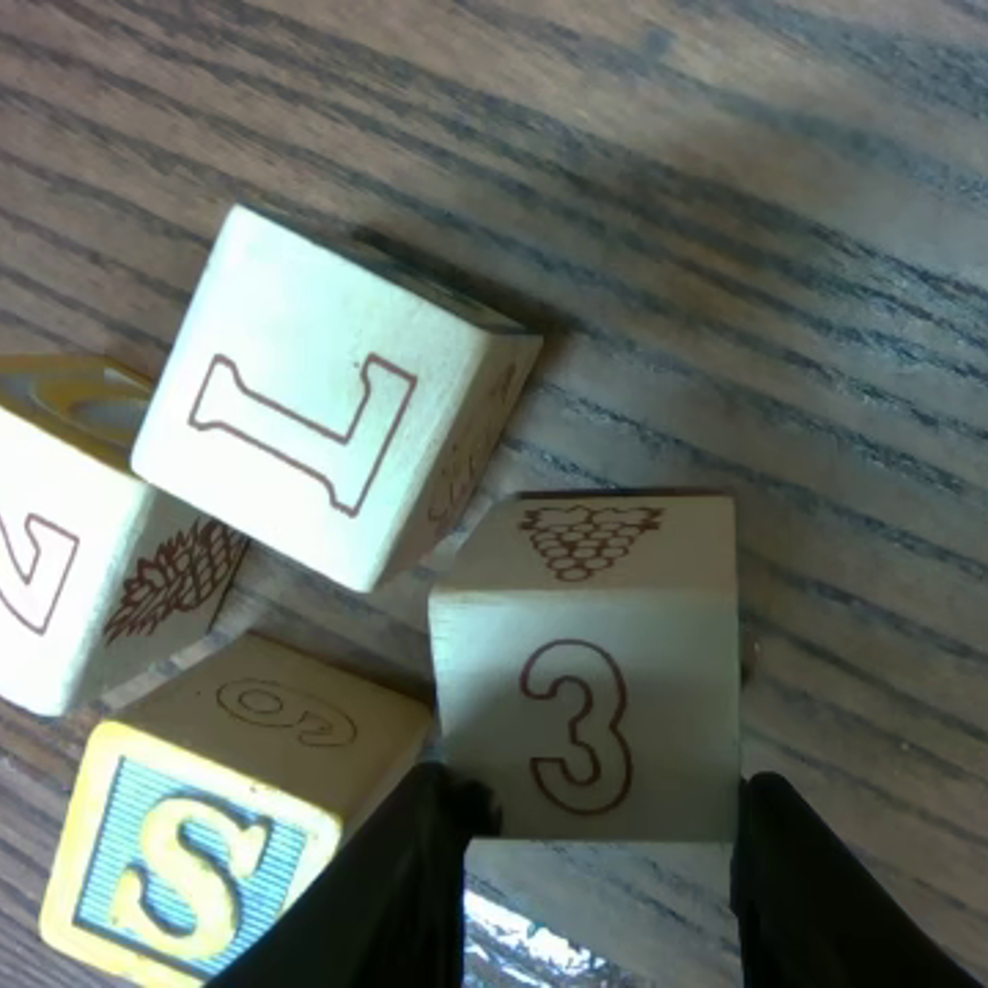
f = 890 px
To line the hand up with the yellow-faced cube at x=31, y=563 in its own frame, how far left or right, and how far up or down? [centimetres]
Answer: It's 6.3 centimetres left and 2.5 centimetres up.
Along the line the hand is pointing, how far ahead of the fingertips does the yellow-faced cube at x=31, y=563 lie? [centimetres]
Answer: Roughly 1.0 centimetres.
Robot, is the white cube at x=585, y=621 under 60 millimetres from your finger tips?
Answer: Yes
